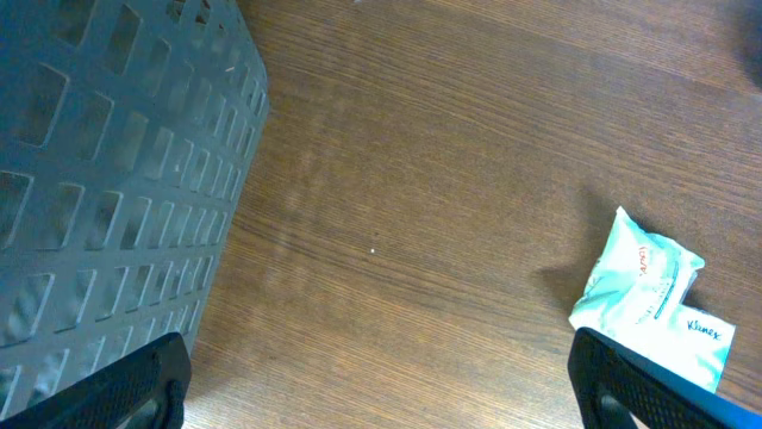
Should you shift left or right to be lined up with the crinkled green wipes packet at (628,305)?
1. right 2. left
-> 1.
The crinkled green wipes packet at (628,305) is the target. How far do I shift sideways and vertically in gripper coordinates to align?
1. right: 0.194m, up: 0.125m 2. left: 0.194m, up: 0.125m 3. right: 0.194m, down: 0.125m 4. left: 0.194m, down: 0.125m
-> 3.
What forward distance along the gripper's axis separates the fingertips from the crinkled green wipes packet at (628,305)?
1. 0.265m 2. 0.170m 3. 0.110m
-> 2.
